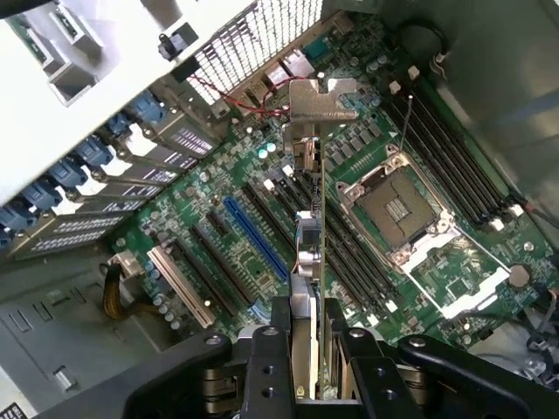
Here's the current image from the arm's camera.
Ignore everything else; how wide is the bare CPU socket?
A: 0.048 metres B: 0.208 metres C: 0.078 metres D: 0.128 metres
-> A: 0.048 metres
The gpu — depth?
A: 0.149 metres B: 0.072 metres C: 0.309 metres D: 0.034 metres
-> A: 0.149 metres
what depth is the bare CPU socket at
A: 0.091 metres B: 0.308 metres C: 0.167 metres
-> B: 0.308 metres
